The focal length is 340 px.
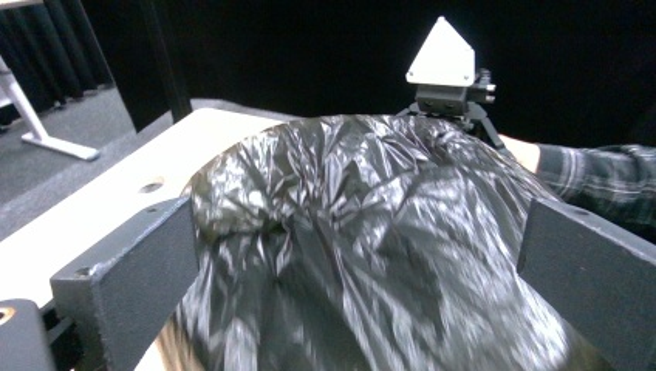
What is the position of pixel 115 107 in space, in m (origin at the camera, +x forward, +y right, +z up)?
(2.185, -1.395, 0.514)

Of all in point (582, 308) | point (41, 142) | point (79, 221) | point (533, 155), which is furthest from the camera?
point (41, 142)

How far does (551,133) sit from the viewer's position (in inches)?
45.84

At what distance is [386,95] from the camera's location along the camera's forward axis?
1280mm

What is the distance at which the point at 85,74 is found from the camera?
2.232 metres

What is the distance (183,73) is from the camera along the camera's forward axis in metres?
1.616

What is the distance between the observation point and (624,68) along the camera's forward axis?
1.002 metres

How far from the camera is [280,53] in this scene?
136.9cm

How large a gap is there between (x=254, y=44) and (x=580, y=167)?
1.304 meters

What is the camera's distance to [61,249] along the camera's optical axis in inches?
16.13

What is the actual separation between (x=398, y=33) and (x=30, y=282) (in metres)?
1.156

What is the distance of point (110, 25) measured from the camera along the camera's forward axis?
4.330 feet

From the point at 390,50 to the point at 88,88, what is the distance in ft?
7.109

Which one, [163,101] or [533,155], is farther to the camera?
[163,101]

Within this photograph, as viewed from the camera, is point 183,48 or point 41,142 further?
point 41,142

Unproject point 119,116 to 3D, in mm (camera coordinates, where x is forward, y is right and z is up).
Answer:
(2086, -1302, 432)

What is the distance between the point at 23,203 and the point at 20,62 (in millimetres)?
1028
